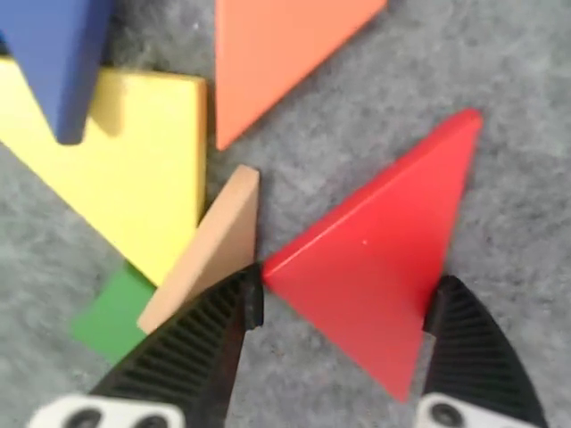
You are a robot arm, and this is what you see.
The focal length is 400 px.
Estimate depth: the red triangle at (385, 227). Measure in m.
The depth is 0.108 m.

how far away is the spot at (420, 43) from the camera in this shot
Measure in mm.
Close to 94 mm.

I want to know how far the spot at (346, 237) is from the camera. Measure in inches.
Maybe 4.3 in.

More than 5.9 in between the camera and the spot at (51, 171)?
No

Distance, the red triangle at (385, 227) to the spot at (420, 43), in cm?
Approximately 4.6 cm.

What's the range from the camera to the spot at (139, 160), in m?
Maybe 0.100 m.

